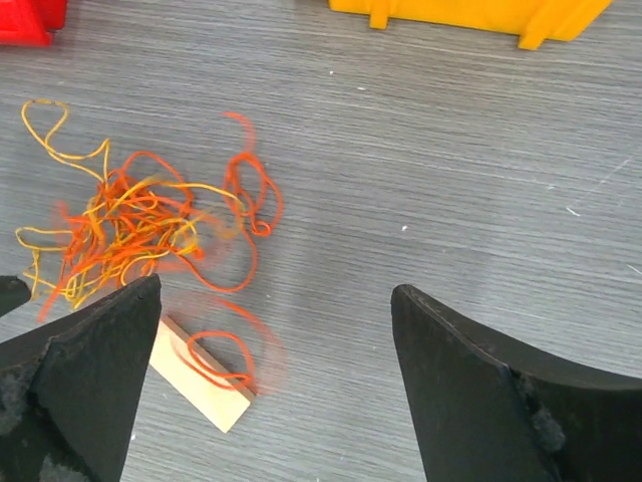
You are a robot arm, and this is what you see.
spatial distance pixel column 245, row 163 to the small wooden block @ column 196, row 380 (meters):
0.135
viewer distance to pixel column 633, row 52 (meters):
0.269
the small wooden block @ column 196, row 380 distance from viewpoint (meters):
0.247
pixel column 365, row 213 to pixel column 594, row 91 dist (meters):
0.151
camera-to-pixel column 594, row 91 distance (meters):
0.268
